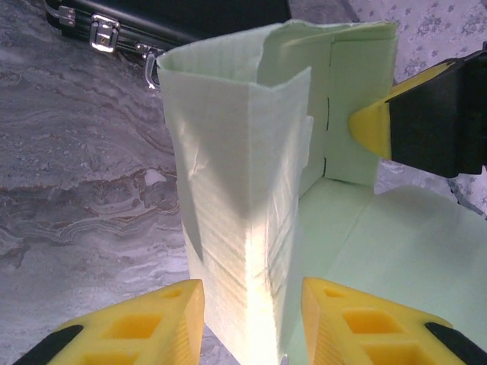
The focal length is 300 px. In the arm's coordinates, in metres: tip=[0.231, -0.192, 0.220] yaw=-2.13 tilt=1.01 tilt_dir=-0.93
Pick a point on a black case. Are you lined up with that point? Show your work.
Black case: pixel (144, 28)
Where the gripper would land, going straight down: (251, 295)
Offset right in the image ≈ -0.044 m
Offset up in the image ≈ 0.272 m
Image right, in the arm's axes = (cos(yaw), sin(yaw)) = (cos(-2.13), sin(-2.13)) = (-0.531, -0.848)
Image up, in the arm's axes = (-sin(yaw), cos(yaw)) = (0.848, -0.531)
Move = offset right × image right + offset up × image up = -0.044 × (-0.531, -0.848) + 0.272 × (0.848, -0.531) = (0.254, -0.107) m
New position = tip + move = (0.231, -0.192) + (0.254, -0.107) = (0.485, -0.299) m
Length of the move = √(0.254² + (-0.107)²) = 0.276 m
Lined up (within 0.02 m)? 0.276 ≥ 0.02, so no
